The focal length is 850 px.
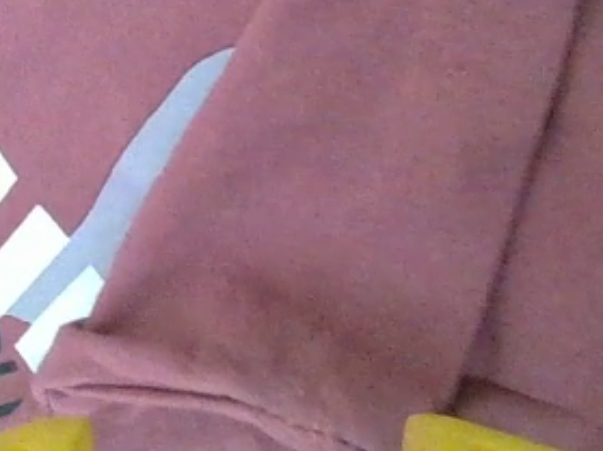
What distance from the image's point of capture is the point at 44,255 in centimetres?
17.8

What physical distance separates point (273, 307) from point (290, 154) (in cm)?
2.8

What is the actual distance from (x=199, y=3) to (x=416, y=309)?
2.56 inches

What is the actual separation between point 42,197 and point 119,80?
33 millimetres

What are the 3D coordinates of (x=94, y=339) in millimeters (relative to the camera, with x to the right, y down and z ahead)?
(-39, 21, 159)

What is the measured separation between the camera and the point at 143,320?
16.5 cm

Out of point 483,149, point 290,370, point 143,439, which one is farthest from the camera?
point 143,439

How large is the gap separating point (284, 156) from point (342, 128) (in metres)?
0.012

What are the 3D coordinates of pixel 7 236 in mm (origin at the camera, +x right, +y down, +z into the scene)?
(-64, 2, 181)

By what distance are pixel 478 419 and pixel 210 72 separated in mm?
75

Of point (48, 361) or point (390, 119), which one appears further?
point (48, 361)

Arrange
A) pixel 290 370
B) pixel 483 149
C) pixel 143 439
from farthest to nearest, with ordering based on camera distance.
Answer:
pixel 143 439, pixel 290 370, pixel 483 149

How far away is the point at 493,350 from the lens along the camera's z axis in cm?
14.1

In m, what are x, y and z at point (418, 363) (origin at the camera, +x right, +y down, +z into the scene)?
(0.019, 0.023, 0.146)

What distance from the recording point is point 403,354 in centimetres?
14.7

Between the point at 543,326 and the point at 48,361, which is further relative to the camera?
the point at 48,361

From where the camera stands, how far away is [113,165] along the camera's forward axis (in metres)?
0.164

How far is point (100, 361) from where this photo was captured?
158 mm

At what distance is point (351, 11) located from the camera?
0.446ft

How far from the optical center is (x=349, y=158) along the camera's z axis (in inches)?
5.62

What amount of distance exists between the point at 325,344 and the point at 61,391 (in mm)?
55

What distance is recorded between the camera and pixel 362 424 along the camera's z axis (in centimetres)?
14.9

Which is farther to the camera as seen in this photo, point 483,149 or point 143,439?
point 143,439
